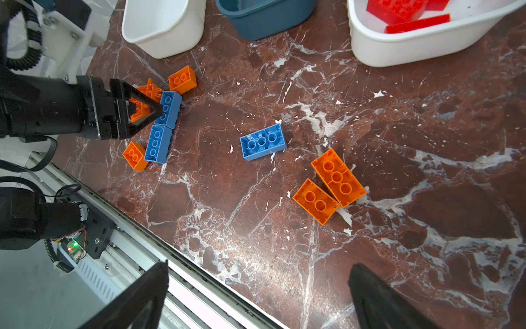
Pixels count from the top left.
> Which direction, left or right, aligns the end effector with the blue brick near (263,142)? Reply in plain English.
Relative to the end effector, the blue brick near (263,142) falls on the right.
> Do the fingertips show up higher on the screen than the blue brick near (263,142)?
No.
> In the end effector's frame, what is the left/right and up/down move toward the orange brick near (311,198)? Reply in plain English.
The in-plane displacement from the gripper axis to the orange brick near (311,198) amounts to 73 millimeters to the right and 53 millimeters down.
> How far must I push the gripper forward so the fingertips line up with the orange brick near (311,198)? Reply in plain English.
The remaining forward travel before the fingers are even with the orange brick near (311,198) is 131 millimeters.
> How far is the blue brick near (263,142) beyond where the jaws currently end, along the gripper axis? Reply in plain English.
Along the tool axis, the blue brick near (263,142) sits beyond the tool tip by 206 millimeters.
